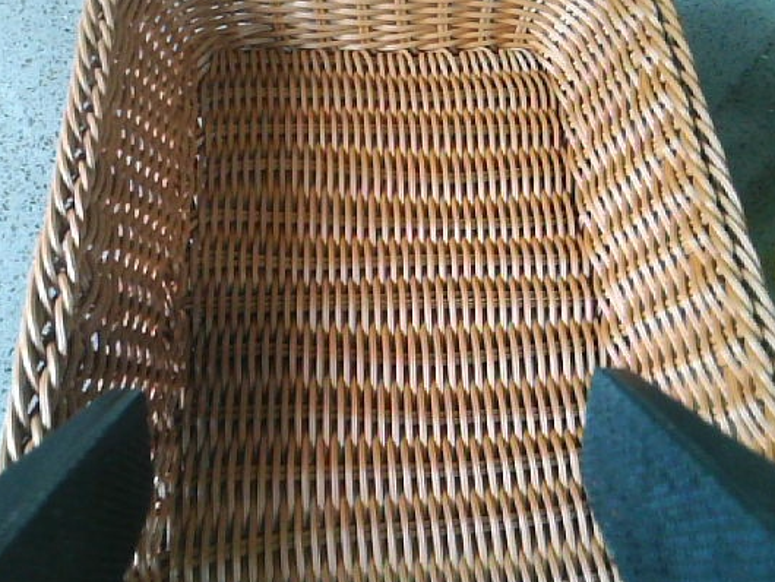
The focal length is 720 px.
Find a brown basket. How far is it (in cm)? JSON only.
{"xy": [392, 179], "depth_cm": 32.5}
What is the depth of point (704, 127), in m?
0.277
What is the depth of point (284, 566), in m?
0.253
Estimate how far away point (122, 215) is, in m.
0.269
